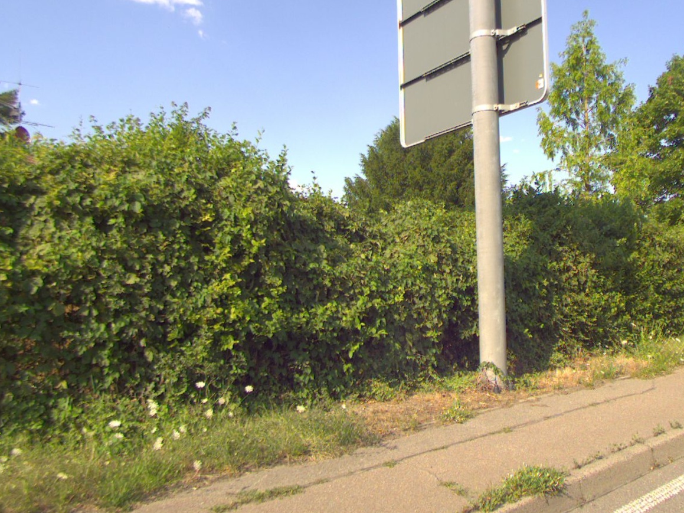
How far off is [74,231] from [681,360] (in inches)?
295

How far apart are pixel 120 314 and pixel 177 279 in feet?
1.66

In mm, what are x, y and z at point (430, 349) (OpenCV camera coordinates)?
(978, 987, 6366)

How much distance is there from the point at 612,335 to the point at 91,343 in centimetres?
696

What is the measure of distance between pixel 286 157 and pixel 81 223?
231cm

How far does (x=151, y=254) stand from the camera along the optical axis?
14.4 ft

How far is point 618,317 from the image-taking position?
859 centimetres

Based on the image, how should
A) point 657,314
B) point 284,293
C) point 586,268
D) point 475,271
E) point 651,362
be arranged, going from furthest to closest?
point 657,314
point 586,268
point 651,362
point 475,271
point 284,293

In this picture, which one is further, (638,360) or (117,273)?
(638,360)

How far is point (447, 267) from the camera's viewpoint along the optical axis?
6807 millimetres

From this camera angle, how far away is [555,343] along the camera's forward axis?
7.67m

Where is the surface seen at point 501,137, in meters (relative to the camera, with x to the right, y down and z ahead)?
(1.80, -1.30, 6.51)

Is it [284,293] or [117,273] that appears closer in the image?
[117,273]

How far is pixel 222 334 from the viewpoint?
510 centimetres

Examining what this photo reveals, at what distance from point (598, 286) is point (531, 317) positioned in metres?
1.52

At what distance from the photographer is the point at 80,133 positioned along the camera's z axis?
5.58 metres

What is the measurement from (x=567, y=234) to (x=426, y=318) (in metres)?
3.00

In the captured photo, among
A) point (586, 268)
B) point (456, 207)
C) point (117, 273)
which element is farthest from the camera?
point (456, 207)

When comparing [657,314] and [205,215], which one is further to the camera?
[657,314]

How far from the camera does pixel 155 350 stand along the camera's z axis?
16.0 ft

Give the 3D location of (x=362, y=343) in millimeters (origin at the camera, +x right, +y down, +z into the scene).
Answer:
(216, 877, 6125)

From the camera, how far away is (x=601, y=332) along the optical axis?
8312 millimetres

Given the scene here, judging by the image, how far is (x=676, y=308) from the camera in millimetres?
9752
